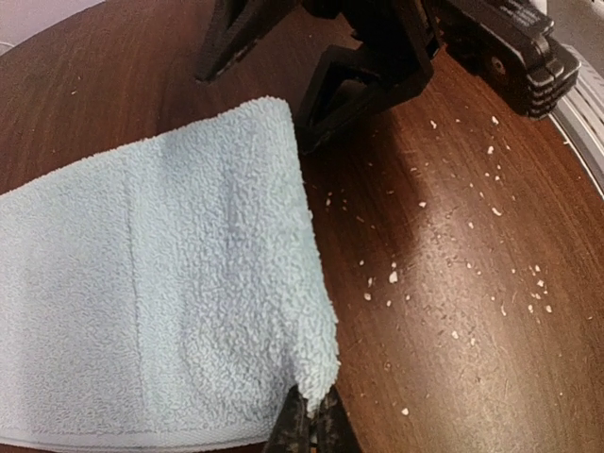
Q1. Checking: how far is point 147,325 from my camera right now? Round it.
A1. I'd say 0.12m.

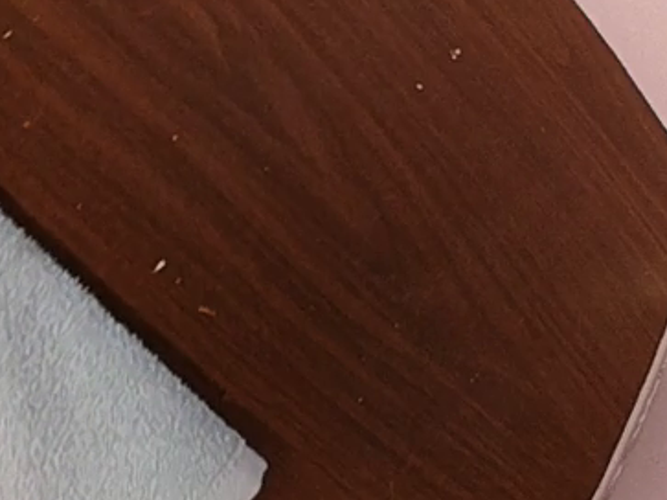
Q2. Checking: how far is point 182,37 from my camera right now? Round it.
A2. I'd say 0.24m.

